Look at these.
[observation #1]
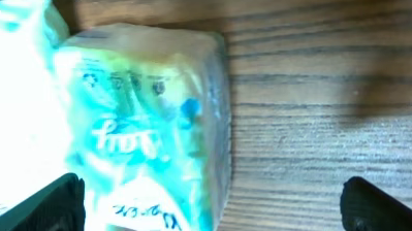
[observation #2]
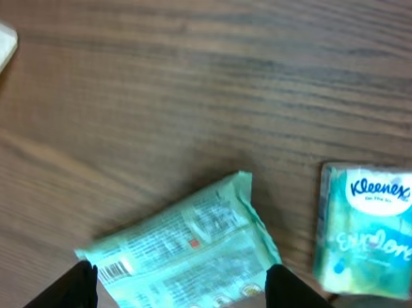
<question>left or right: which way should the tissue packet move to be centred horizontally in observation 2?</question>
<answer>Left</answer>
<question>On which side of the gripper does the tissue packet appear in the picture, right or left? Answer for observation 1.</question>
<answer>Left</answer>
